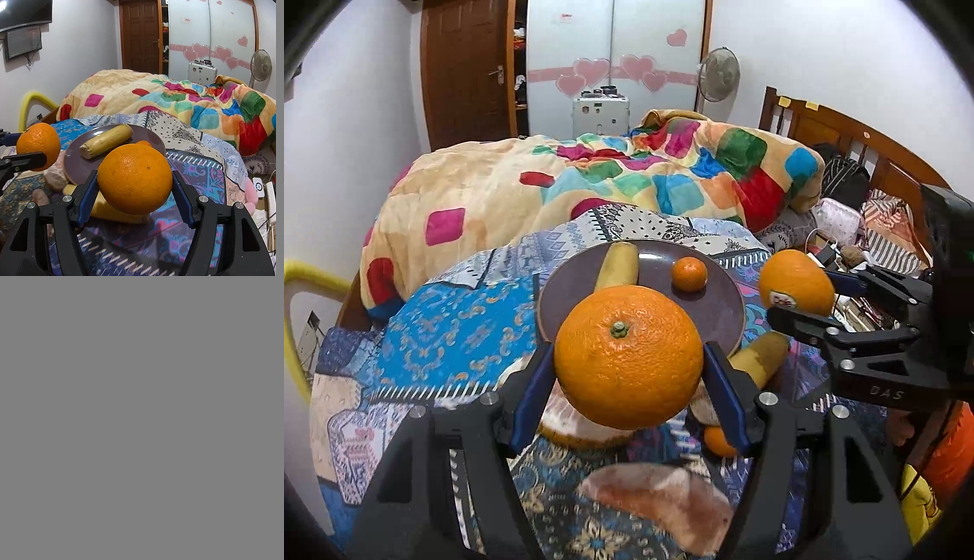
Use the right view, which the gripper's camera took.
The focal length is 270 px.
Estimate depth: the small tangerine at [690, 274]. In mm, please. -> 257 mm
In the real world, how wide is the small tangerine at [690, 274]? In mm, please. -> 38 mm
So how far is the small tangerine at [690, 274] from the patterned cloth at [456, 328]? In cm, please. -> 24.6 cm
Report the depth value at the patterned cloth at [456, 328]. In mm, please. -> 230 mm
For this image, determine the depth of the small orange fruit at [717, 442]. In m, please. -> 0.142 m
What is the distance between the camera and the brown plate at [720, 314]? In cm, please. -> 24.2 cm
